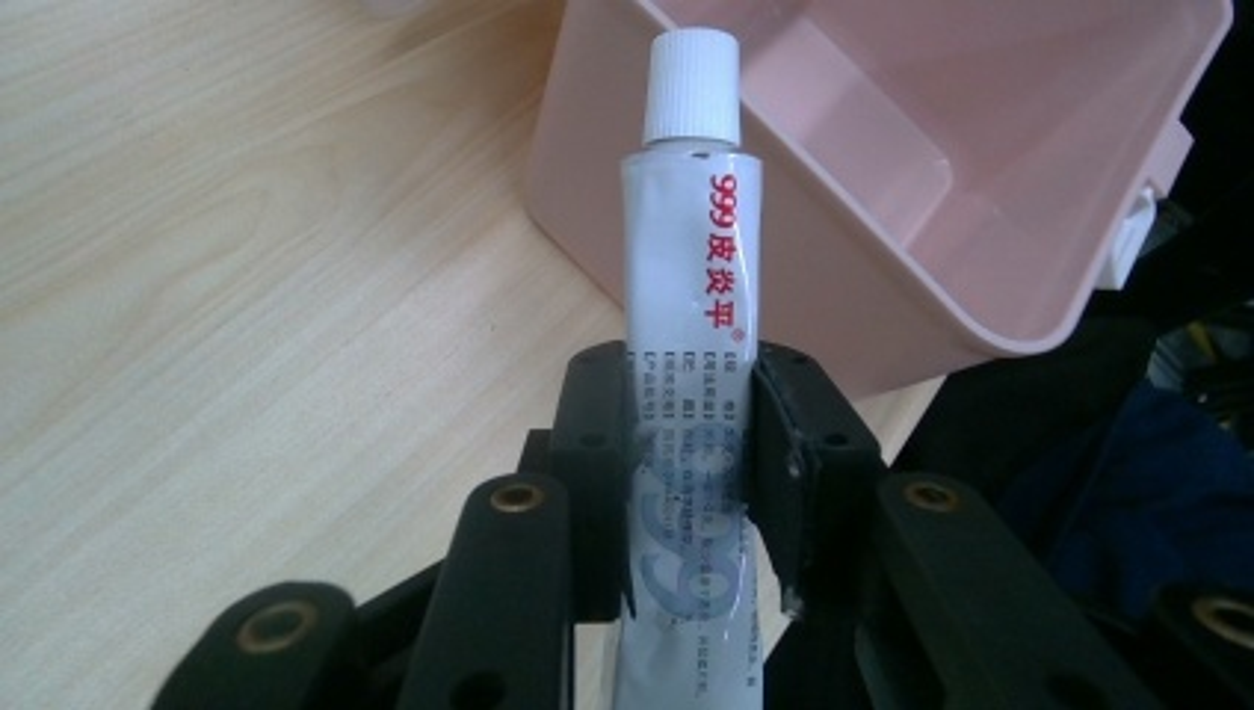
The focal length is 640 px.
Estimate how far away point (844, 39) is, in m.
0.339
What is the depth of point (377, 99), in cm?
25.2
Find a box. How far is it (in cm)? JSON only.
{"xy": [950, 164], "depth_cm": 34.3}
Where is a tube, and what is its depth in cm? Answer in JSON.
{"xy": [687, 267], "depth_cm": 9.6}
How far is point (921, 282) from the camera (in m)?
0.146
